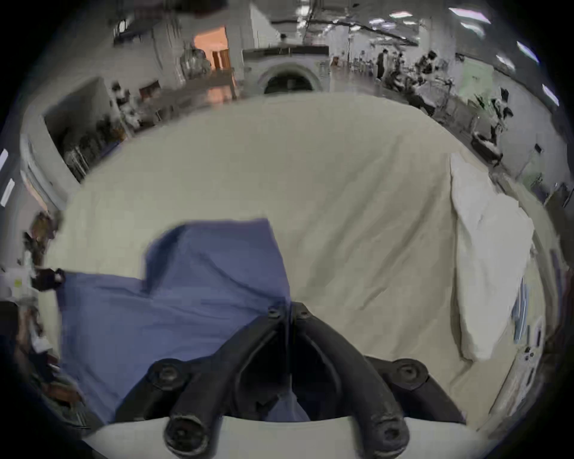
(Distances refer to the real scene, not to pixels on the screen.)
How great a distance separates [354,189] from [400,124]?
0.377 m

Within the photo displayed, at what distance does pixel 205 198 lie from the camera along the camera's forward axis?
24.6 centimetres

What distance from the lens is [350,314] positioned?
0.466 ft

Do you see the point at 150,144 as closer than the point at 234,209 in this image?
No

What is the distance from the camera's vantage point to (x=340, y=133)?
0.320m

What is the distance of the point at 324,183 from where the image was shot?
0.235 metres

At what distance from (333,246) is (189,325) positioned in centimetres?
19.7

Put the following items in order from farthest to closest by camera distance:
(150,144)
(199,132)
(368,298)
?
(150,144), (199,132), (368,298)

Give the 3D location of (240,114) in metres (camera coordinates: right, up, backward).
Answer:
(-0.151, 0.378, -0.459)

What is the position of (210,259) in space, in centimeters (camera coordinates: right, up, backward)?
(-9.3, -3.6, -19.2)

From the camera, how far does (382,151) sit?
0.274 meters

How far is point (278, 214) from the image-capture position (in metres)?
0.213

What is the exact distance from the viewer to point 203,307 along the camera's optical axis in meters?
0.174

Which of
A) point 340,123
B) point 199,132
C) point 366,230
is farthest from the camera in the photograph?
point 199,132

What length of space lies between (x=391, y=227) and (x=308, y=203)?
0.361 ft

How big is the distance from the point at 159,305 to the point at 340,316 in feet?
0.748

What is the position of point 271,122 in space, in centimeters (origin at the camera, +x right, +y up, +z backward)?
(-4.0, 27.2, -37.7)

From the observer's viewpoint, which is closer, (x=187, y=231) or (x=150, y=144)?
(x=187, y=231)

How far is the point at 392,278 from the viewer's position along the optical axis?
15.3cm

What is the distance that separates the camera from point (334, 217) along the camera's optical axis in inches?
7.95

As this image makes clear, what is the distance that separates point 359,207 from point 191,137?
492 mm

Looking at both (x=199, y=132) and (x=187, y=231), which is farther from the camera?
(x=199, y=132)

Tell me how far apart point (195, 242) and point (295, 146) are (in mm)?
239
